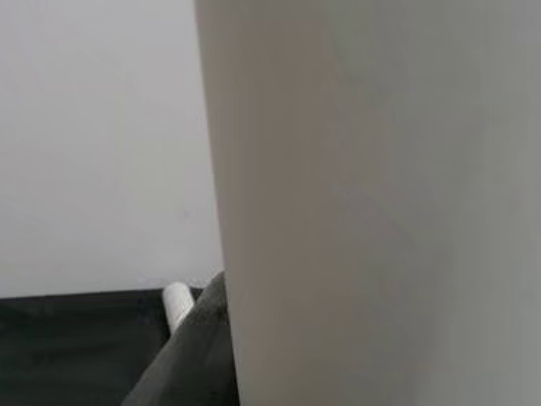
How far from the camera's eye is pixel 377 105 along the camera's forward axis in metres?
0.055

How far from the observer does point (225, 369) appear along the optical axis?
6.2 centimetres

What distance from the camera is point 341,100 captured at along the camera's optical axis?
55 millimetres

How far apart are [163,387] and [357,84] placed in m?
0.036

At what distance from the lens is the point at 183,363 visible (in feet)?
0.206

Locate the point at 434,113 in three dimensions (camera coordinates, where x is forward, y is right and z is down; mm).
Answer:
(54, 15, -8)

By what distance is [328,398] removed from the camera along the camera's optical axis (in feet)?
0.173

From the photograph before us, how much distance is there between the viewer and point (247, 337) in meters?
0.057

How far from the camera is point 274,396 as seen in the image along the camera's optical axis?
0.055 meters

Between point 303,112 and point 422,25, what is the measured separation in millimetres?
13

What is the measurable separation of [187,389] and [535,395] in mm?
34

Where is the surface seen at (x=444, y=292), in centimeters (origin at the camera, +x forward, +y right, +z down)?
(5.3, 1.6, 0.8)

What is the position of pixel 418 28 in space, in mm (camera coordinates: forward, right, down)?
(52, 13, -15)

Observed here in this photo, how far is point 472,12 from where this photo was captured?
2.04 inches

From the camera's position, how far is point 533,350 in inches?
2.03
